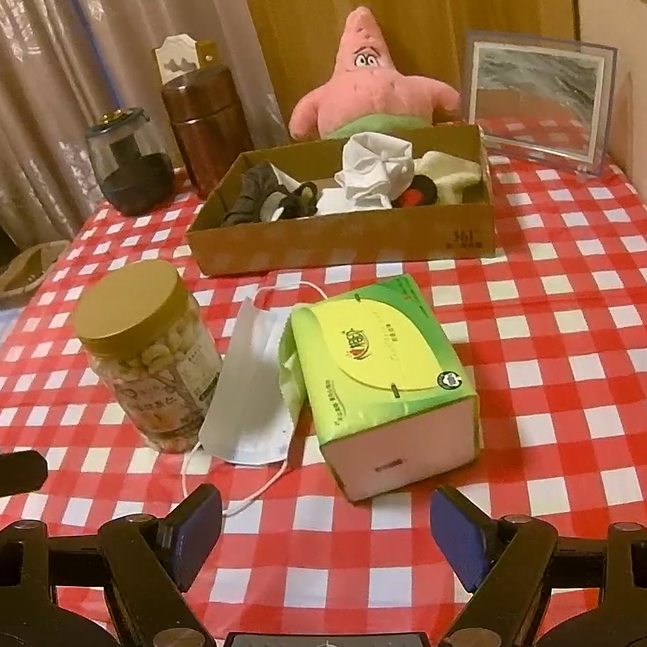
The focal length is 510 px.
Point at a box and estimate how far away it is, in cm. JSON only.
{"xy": [393, 398], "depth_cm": 29.1}
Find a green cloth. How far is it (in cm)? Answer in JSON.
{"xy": [374, 121], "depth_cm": 60.0}
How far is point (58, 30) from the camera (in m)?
1.247
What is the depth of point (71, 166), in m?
1.738
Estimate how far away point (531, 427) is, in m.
0.349
